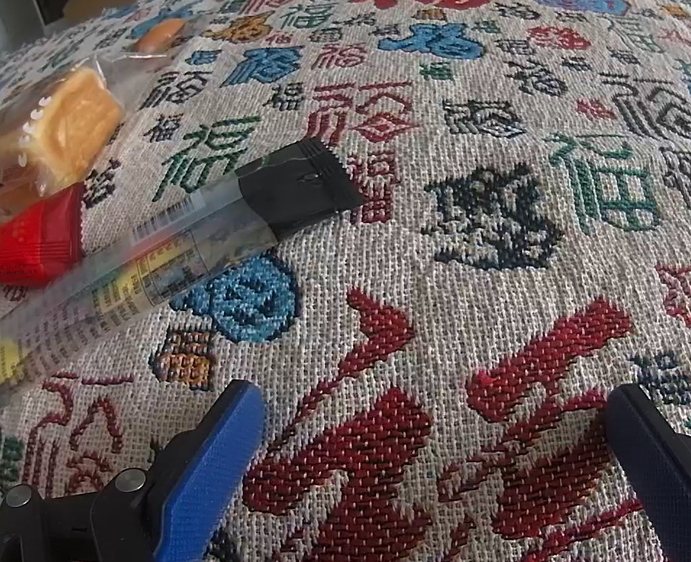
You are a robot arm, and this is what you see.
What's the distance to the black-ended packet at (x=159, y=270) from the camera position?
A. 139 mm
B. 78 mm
A
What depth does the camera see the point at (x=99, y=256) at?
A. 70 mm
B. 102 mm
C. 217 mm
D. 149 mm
D
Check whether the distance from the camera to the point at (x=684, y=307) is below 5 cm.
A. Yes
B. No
B
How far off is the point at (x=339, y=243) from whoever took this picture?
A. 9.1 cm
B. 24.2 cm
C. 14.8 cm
C
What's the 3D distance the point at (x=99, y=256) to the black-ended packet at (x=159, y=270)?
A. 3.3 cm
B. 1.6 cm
A
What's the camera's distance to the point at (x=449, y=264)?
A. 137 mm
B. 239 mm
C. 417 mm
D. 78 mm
A
